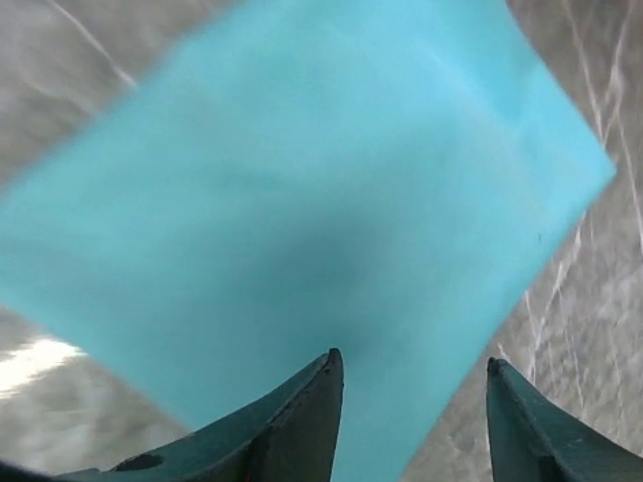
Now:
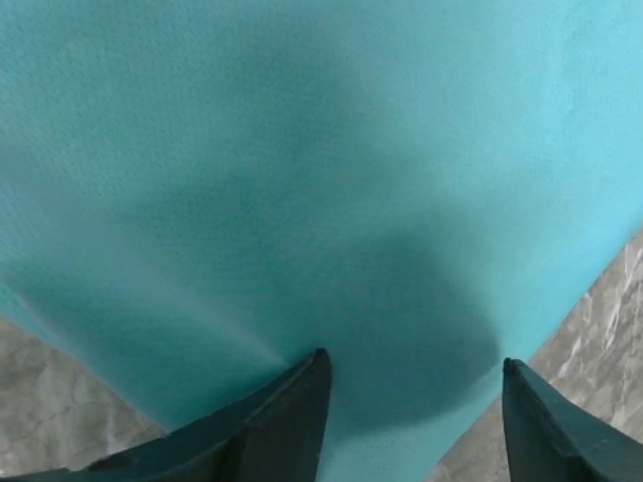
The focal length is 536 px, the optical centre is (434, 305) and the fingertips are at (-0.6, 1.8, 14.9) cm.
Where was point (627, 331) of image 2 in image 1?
[546, 378]
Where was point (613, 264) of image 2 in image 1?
[520, 330]
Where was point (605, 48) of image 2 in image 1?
[460, 190]
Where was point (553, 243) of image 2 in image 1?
[451, 320]
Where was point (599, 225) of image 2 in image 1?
[484, 305]
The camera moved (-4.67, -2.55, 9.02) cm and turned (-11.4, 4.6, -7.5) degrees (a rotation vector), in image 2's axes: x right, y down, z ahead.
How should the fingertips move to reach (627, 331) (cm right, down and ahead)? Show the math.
Same point in image 1: (546, 378)
Lens distortion: small
With the camera's turn undone = (546, 378) rotated by (11.4, -4.6, 7.5) degrees = (498, 282)
Parallax in x = 498 - 627 = -129 px
Pixels from centre = 498 - 434 = 64 px
Depth = (focal length * move right - pixels from centre * move ahead) / parallax = (536 * (-4.67) - 64 * 9.02) / (-129) = (-2503.12 - 577.28) / (-129) = -3080.4 / (-129) = 23.9 cm
Right of the camera = (x - centre x) * depth / focal length = (627 - 434) * 23.9 / 536 = 8.6 cm
Down from the camera = (y - centre y) * depth / focal length = (331 - 305) * 23.9 / 536 = 1.2 cm
From the fingertips = (right, down, depth) - fingertips = (8.6, 1.2, 23.9) - (-0.6, 1.8, 14.9) = (9.2, -0.6, 9.0) cm
Would the fingertips close on that exact spot? no
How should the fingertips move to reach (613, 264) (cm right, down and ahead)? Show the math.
Same point in image 1: (520, 330)
Lens distortion: small
With the camera's turn undone = (520, 330) rotated by (11.4, -4.6, 7.5) degrees = (480, 231)
Parallax in x = 480 - 613 = -133 px
Pixels from centre = 480 - 434 = 46 px
Depth = (focal length * move right - pixels from centre * move ahead) / parallax = (536 * (-4.67) - 46 * 9.02) / (-133) = (-2503.12 - 414.92) / (-133) = -2918.04 / (-133) = 21.9 cm
Right of the camera = (x - centre x) * depth / focal length = (613 - 434) * 21.9 / 536 = 7.3 cm
Down from the camera = (y - centre y) * depth / focal length = (264 - 305) * 21.9 / 536 = -1.7 cm
From the fingertips = (right, down, depth) - fingertips = (7.3, -1.7, 21.9) - (-0.6, 1.8, 14.9) = (7.9, -3.5, 7.0) cm
Would the fingertips close on that exact spot? no
